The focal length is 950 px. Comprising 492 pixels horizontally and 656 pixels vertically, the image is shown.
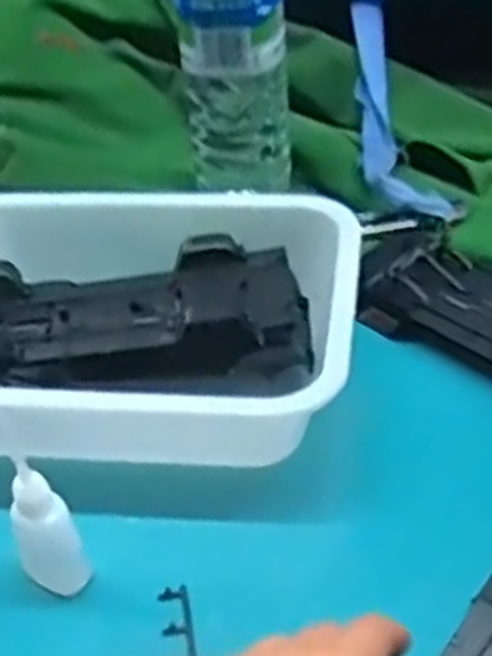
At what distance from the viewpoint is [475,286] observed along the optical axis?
55.8 centimetres

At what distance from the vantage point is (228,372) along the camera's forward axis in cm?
52.7

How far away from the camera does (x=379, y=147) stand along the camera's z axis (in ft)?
2.173

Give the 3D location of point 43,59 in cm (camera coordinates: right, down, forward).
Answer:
(-14.3, -18.4, 72.0)

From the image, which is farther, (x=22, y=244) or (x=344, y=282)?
(x=22, y=244)

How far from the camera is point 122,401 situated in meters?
0.460

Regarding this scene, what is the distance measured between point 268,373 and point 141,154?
247 mm

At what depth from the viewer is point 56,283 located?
0.567 metres

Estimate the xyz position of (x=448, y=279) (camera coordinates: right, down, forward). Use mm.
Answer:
(117, -26, 564)

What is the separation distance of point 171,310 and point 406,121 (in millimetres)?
263

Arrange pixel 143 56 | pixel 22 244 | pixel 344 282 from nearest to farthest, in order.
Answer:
pixel 344 282, pixel 22 244, pixel 143 56

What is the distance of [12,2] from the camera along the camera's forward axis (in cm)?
73.4

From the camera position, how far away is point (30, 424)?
18.11 inches

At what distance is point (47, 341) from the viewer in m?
0.525

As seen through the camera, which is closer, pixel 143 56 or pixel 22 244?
pixel 22 244

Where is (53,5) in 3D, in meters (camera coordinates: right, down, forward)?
(-0.135, -0.220, 0.722)

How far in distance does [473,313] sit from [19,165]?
34.5cm

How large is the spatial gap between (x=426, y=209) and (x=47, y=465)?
0.297 m

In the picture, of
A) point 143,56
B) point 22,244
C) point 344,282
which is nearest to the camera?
point 344,282

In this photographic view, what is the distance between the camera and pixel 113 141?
2.335 feet

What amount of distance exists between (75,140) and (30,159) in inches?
1.37

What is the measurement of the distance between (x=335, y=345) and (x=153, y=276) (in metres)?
0.135
